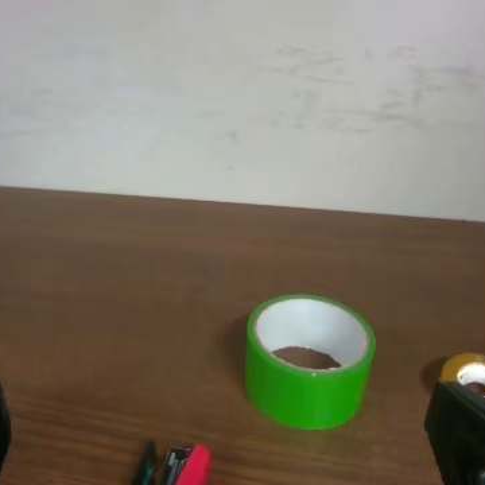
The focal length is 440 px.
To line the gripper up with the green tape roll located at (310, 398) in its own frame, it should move 5.7 cm right and 13.7 cm down.
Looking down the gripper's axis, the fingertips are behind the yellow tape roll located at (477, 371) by 18.4 cm.
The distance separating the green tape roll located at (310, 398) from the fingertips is 20.6 cm.
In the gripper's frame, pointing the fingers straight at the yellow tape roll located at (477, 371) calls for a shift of 19.0 cm right and 15.2 cm down.
